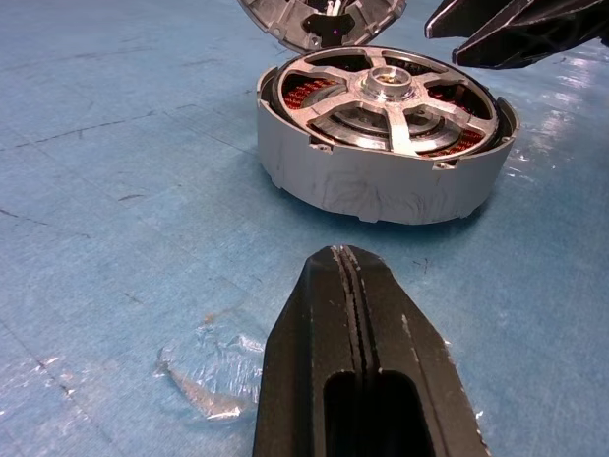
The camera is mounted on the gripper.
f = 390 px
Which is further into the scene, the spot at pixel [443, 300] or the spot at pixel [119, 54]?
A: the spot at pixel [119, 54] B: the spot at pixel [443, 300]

A

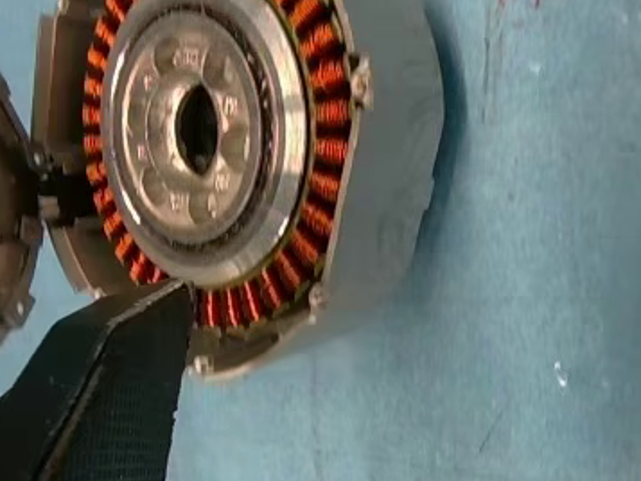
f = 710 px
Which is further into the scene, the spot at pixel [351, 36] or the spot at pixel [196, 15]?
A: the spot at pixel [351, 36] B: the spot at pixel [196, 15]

B

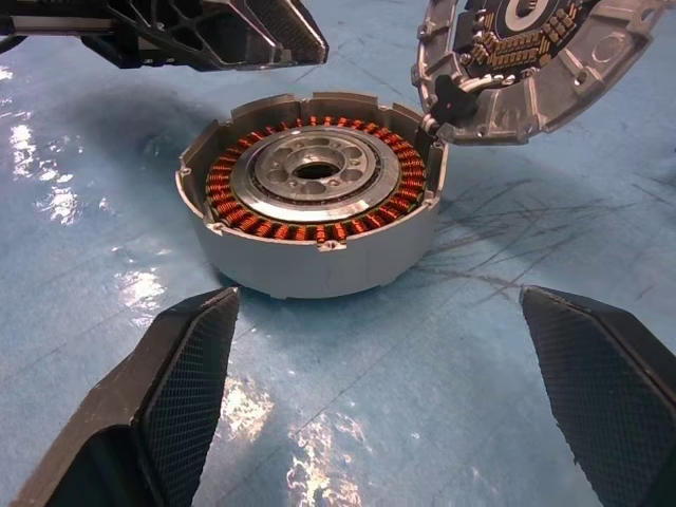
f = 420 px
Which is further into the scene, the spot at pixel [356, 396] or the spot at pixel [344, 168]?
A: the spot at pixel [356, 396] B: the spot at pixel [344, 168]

B

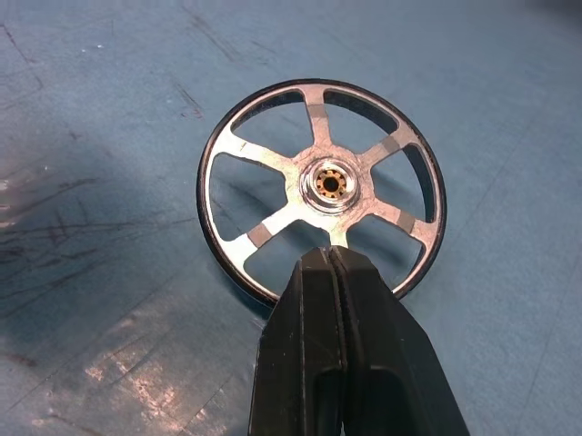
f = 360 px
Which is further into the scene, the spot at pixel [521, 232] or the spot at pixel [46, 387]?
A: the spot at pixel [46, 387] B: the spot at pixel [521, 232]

B

